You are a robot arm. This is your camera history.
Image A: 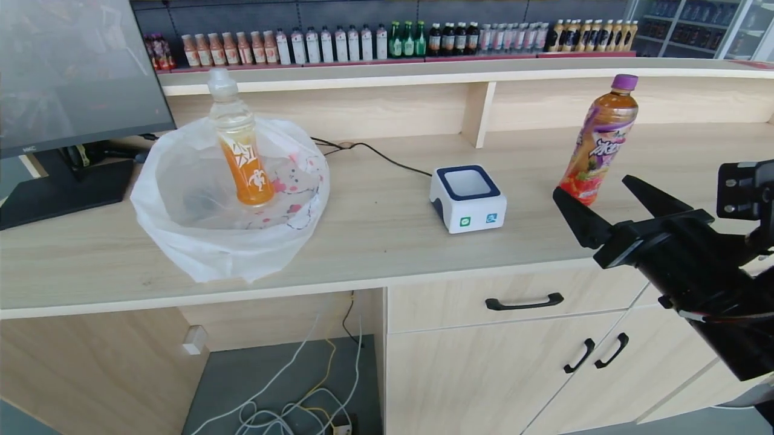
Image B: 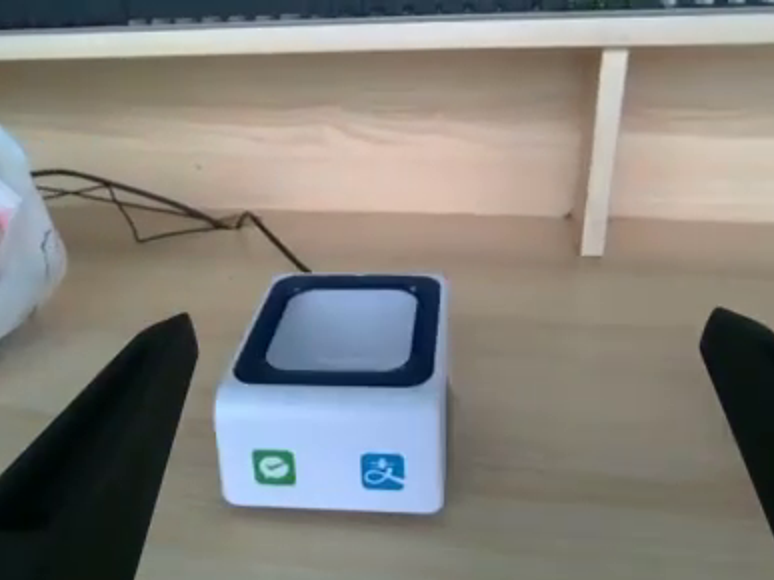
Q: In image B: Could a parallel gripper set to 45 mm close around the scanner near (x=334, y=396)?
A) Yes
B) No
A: B
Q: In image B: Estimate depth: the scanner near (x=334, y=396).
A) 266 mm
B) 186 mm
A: A
